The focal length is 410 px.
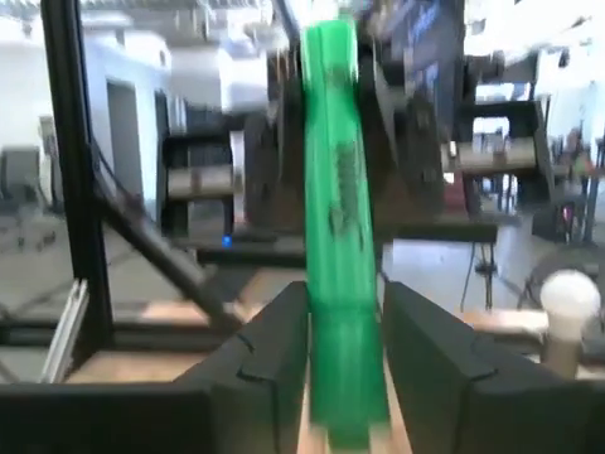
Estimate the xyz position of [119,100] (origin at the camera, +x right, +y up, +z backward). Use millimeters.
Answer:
(-2162, 1496, -4865)

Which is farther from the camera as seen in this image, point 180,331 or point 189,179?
point 180,331

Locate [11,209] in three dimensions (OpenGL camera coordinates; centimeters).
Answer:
(-309.0, 18.1, -438.5)

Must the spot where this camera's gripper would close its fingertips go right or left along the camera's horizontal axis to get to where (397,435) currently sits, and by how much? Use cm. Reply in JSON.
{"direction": "right", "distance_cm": 8.6}

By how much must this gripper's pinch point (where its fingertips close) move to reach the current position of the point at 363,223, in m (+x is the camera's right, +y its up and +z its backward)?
(0.004, 0.020, -0.002)

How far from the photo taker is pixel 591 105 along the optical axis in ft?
12.942

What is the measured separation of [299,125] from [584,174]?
15.791ft

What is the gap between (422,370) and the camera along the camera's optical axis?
0.252 ft

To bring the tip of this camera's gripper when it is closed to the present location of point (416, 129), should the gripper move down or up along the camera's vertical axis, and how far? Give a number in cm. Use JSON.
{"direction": "up", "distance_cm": 6.1}

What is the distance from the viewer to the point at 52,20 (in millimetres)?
499

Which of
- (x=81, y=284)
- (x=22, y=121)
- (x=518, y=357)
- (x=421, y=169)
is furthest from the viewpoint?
(x=22, y=121)

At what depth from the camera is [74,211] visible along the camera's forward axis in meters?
0.551

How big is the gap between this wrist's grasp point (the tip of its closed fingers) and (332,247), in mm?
15

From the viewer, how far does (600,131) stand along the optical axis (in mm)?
3944

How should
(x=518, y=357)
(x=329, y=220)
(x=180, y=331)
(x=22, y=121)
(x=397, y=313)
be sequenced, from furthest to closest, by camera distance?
1. (x=22, y=121)
2. (x=180, y=331)
3. (x=329, y=220)
4. (x=397, y=313)
5. (x=518, y=357)

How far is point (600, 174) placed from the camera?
3881 millimetres

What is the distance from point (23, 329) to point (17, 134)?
5.149m

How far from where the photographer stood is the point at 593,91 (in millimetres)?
3922

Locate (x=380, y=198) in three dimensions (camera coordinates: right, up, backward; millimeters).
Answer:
(32, 12, -167)

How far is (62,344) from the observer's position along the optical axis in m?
0.529

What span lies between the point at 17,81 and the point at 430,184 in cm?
575.0

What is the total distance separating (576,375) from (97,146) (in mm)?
667

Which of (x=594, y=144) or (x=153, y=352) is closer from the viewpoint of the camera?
(x=153, y=352)

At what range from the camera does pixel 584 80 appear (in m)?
3.938

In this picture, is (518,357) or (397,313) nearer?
(518,357)

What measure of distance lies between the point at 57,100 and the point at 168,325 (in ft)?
1.143

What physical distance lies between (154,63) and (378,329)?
17.562ft
